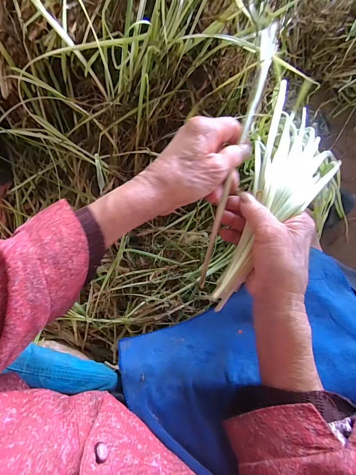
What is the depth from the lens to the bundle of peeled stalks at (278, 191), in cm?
29.2
